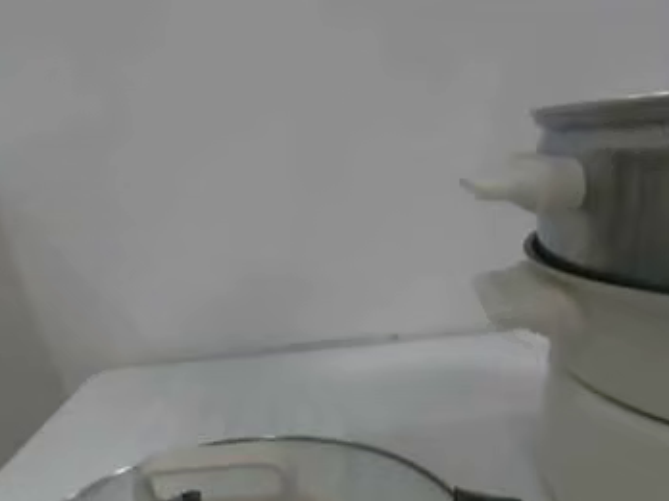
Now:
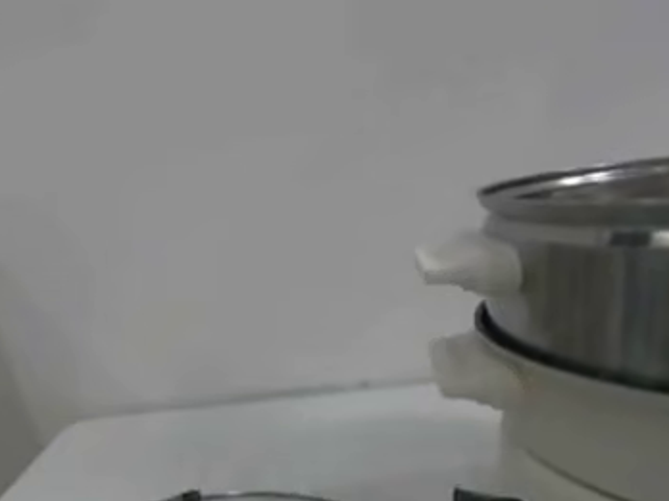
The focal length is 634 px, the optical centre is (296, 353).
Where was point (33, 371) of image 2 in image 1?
[58, 319]
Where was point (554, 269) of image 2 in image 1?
[620, 177]
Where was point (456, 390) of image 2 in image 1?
[506, 317]
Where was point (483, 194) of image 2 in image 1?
[538, 113]
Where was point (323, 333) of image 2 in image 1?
[353, 281]
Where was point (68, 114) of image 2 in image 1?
[91, 50]
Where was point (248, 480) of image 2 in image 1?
[278, 426]
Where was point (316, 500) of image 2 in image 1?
[348, 443]
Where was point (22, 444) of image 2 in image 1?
[47, 393]
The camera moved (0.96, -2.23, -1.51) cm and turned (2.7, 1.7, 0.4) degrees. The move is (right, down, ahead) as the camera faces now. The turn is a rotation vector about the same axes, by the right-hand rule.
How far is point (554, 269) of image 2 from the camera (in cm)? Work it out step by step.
Match in image 1: (620, 177)
Lens distortion: small
Without the rotation = (620, 177) rotated by (-2.7, -1.7, -0.4) degrees = (592, 209)
Disparity in y = 209 - 269 = -60 px
Pixels from centre = 209 - 353 = -144 px
Depth = (focal length * move down - pixels from centre * move ahead) / disparity = (634 * (-2.23) - (-144) * (-1.51)) / (-60) = (-1413.82 - 217.44) / (-60) = -1631.26 / (-60) = 27.2 cm
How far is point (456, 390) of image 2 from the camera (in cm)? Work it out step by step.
Match in image 1: (506, 317)
Lens distortion: small
Without the rotation = (506, 317) rotated by (-2.7, -1.7, -0.4) degrees = (485, 346)
Disparity in y = 346 - 390 = -44 px
Pixels from centre = 346 - 353 = -7 px
Depth = (focal length * move down - pixels from centre * move ahead) / disparity = (634 * (-2.23) - (-7) * (-1.51)) / (-44) = (-1413.82 - 10.57) / (-44) = -1424.39 / (-44) = 32.4 cm
